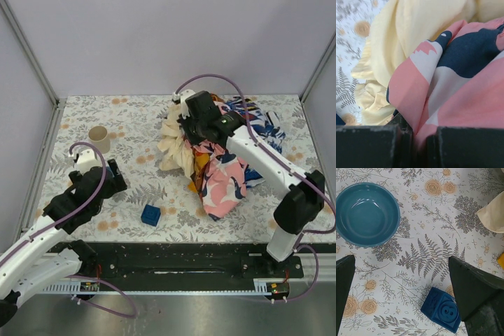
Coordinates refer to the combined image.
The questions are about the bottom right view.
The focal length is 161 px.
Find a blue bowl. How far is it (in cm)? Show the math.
Position in the image: (366, 214)
Opposite edges: (366, 182), (366, 246)
Span in the image = 246 - 182 = 64 px
Real span: about 11.5 cm
Distance = focal length * real span / span in the image = 161 * 11.5 / 64 = 28.9 cm
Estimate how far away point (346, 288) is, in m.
0.127
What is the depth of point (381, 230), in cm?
31.3
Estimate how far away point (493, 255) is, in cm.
37.0
